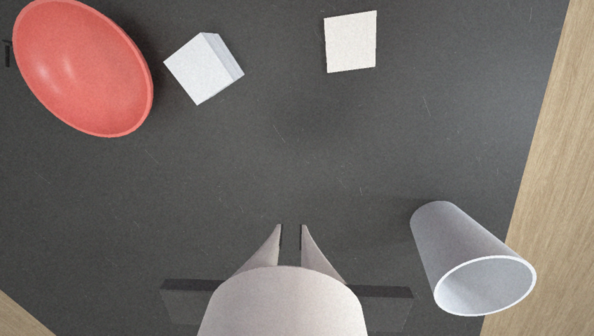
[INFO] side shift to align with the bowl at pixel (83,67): 21.3 centimetres left
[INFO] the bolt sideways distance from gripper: 28.2 centimetres left
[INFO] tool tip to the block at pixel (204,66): 14.9 centimetres
